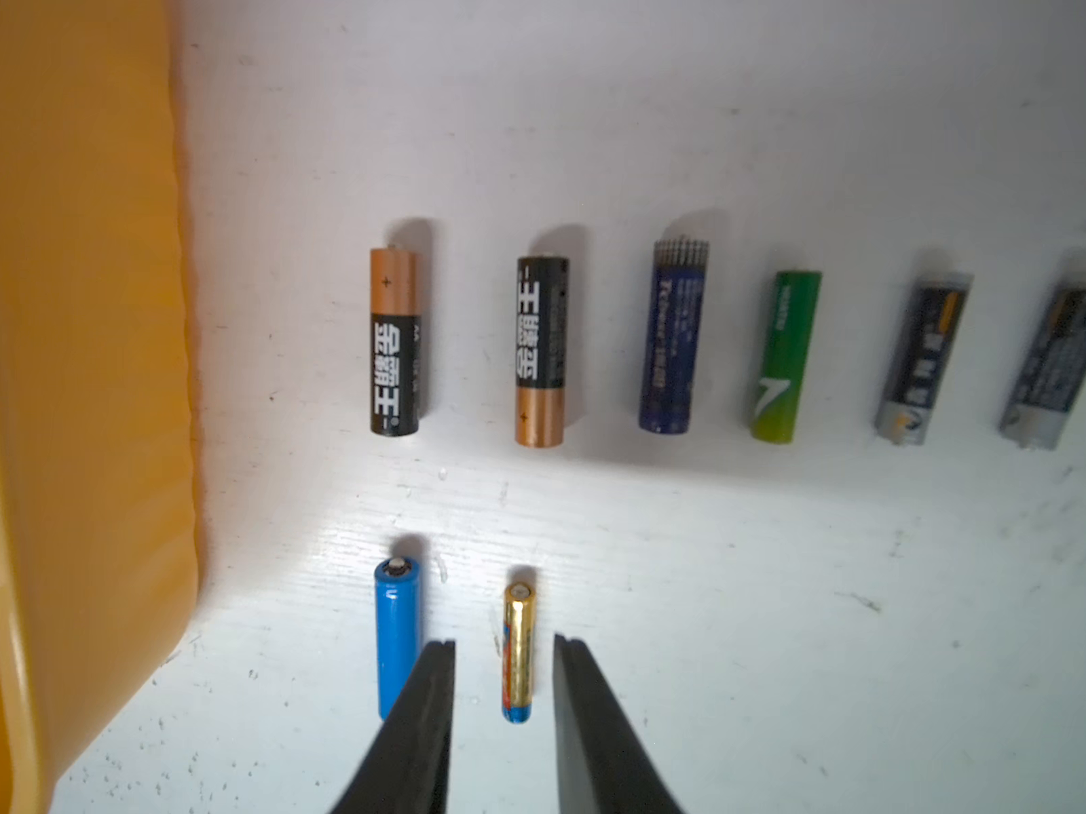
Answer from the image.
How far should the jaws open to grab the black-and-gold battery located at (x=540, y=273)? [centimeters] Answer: 1.3 centimetres.
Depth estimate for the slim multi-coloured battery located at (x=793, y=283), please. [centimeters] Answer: 11.5 centimetres.
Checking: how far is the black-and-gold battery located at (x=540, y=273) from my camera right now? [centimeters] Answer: 11.5 centimetres.
